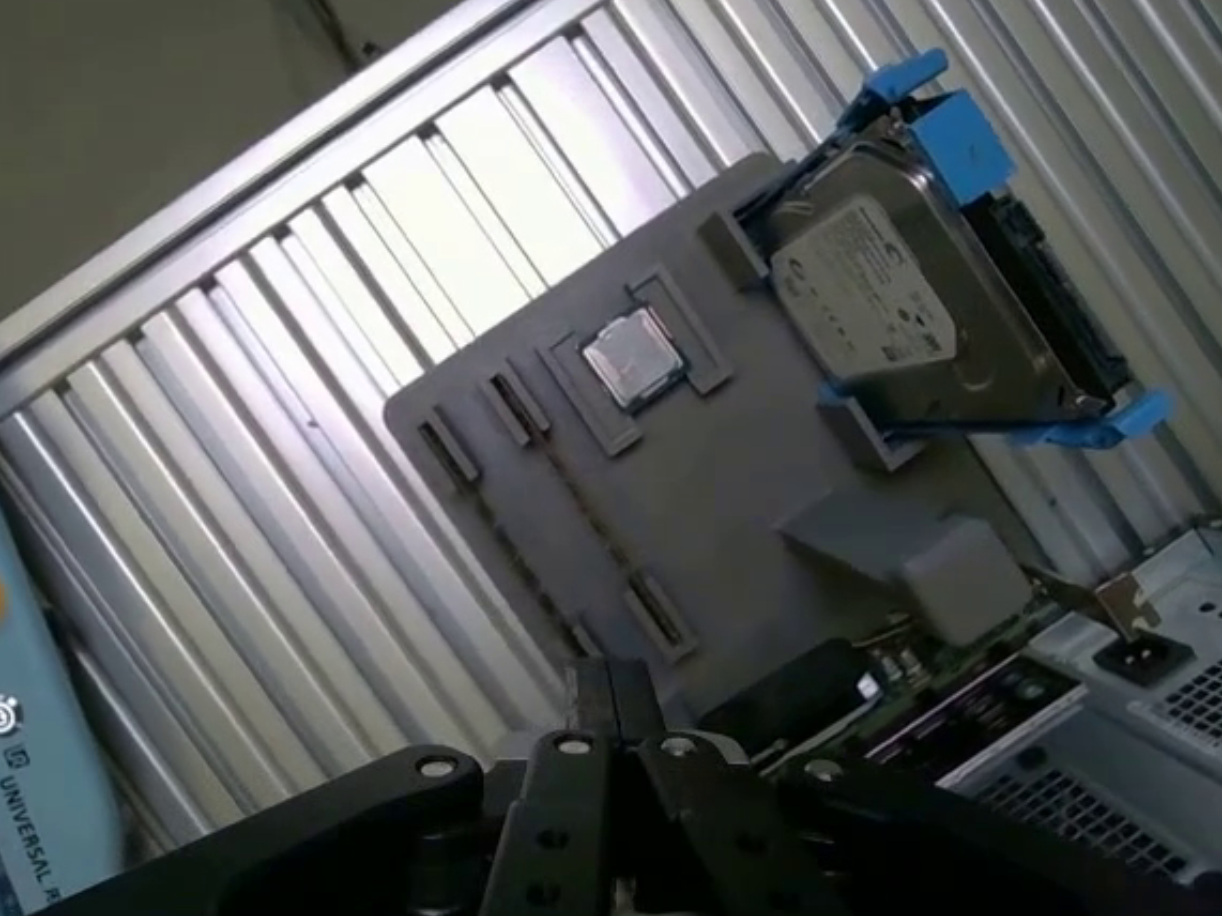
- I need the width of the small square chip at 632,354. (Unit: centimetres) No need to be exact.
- 3 centimetres
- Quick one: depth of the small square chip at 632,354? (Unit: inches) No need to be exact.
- 14 inches
